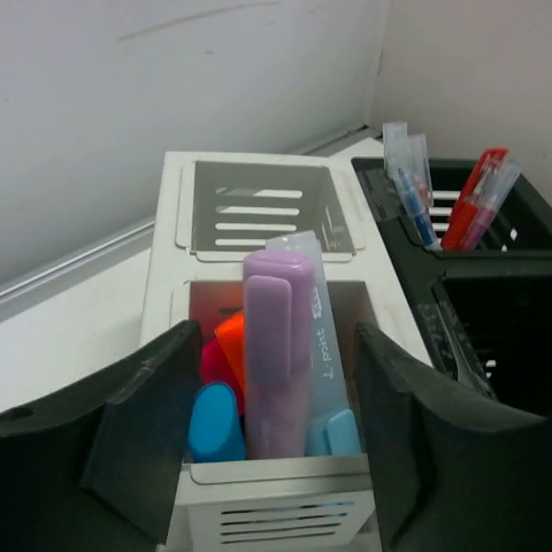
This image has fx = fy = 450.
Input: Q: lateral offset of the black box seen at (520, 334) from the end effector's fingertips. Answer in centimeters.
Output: 12.7 cm right
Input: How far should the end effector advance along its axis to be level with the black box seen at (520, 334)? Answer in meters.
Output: 0.047 m
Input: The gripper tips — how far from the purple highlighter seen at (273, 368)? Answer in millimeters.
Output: 13 mm
